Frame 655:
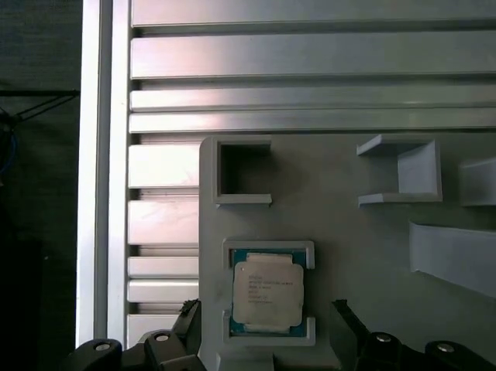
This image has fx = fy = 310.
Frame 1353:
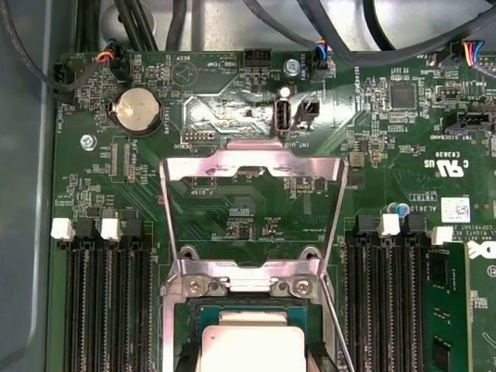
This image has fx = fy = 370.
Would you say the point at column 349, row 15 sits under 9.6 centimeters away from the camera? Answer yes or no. no
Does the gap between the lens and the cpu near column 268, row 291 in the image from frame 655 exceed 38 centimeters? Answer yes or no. no
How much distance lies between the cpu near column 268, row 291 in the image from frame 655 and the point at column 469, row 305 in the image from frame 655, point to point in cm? 13.5 centimeters
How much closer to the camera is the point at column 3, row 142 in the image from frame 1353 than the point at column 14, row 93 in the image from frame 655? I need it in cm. 73.1 centimeters
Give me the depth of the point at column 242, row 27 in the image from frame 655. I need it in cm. 22.3 centimeters
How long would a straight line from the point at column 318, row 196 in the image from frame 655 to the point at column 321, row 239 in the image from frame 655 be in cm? 2.9 centimeters
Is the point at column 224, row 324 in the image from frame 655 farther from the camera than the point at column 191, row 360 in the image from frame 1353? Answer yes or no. yes
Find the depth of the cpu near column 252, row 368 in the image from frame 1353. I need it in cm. 14.6 centimeters
